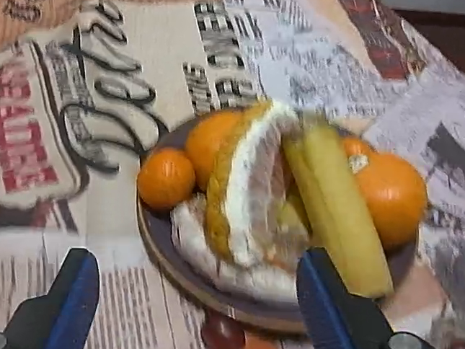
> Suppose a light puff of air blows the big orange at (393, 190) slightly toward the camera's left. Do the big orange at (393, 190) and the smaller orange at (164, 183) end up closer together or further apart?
Closer together.
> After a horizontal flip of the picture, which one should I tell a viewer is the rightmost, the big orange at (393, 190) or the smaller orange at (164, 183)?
The smaller orange.
